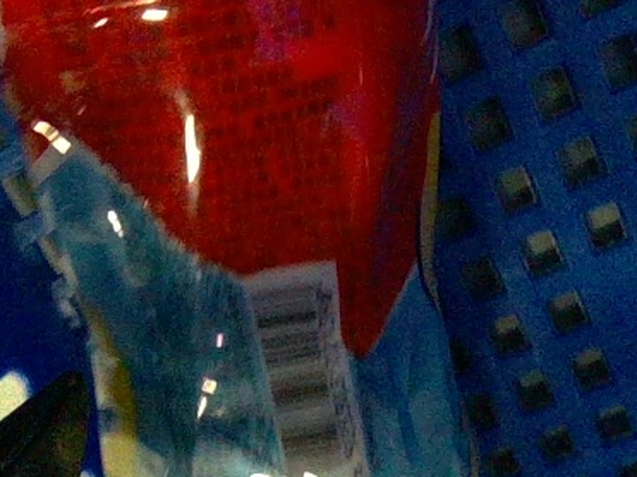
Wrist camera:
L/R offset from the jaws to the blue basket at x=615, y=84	right: 48 mm
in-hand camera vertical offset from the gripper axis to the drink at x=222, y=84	up: 48 mm
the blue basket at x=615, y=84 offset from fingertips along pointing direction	45 mm
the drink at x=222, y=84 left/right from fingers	left: 17 mm
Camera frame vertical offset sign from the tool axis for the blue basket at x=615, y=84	up
